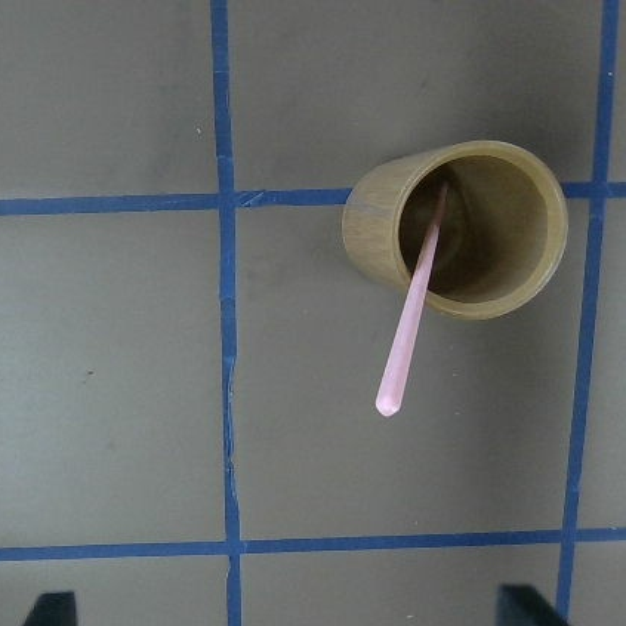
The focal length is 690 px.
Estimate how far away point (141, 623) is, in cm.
49.8
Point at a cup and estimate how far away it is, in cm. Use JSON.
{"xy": [502, 240], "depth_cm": 37.8}
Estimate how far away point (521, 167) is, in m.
0.318
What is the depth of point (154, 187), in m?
0.434
